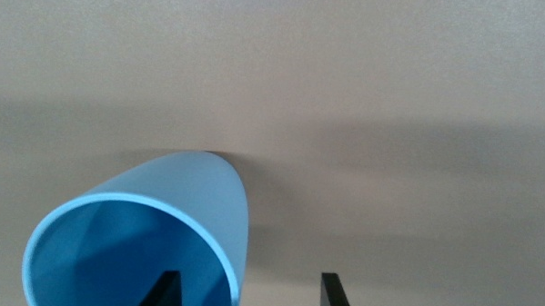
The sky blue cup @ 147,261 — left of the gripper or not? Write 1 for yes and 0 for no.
1
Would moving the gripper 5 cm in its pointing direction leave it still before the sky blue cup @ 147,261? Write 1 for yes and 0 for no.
0
